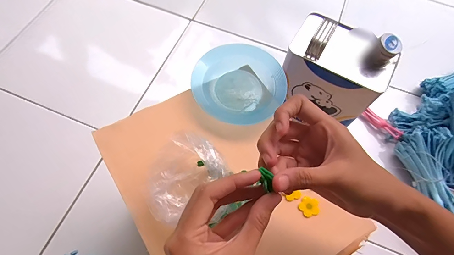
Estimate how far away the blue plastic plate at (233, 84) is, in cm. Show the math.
Opposite edges: (190, 84), (287, 84)
True span ≈ 13.6 cm
Apparent span = 287 - 190 = 97 px
Focal length ≈ 270 px
Depth = focal length · true span / apparent span = 270 · 13.6 / 97 = 37.9 cm
